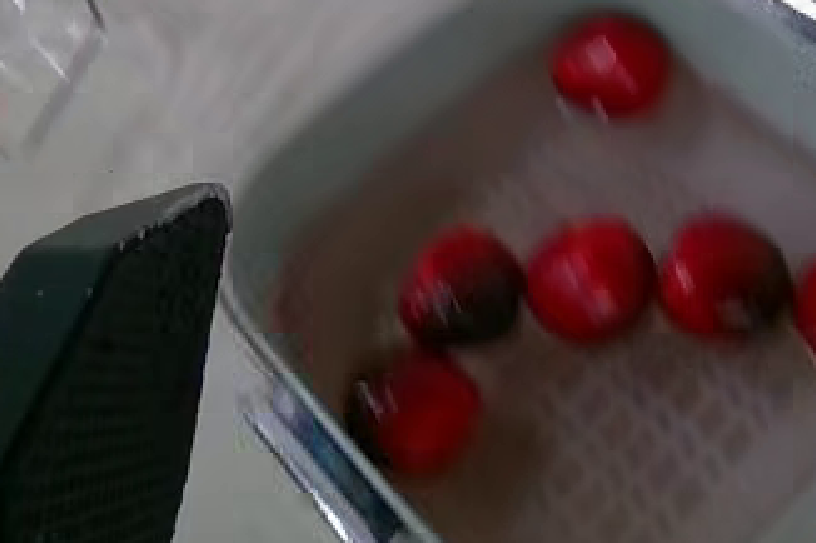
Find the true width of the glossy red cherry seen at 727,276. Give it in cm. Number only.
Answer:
3.0
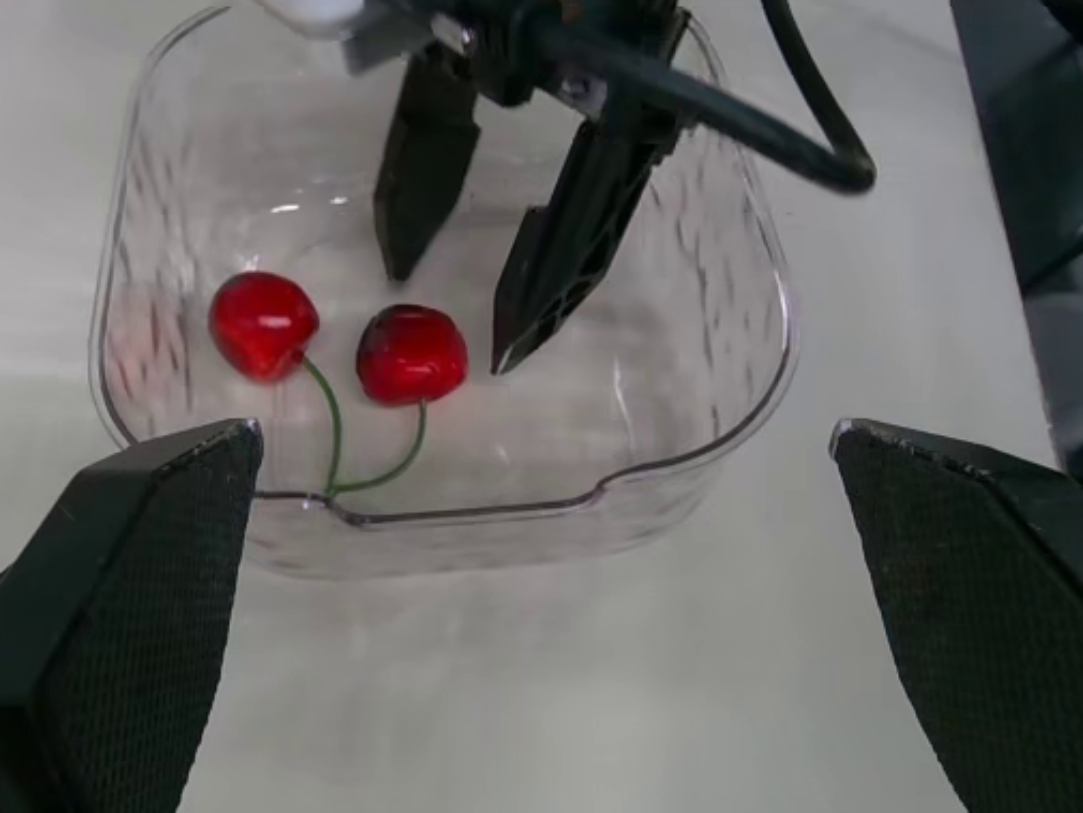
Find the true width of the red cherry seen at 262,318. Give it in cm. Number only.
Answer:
2.9
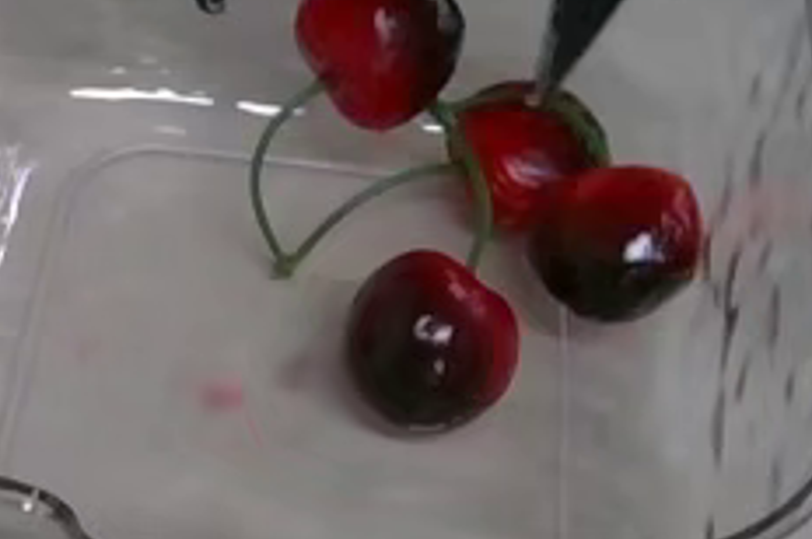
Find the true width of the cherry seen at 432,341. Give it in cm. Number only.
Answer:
3.1
